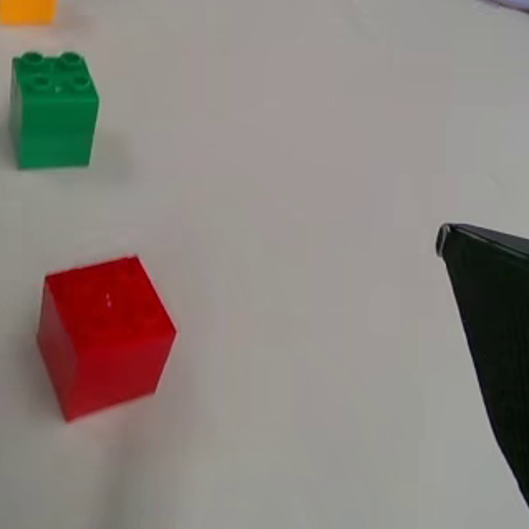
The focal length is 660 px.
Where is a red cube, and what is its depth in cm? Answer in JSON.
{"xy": [103, 334], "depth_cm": 17.7}
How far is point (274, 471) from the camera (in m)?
0.195
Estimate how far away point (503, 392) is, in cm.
8.1
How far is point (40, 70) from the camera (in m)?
0.260
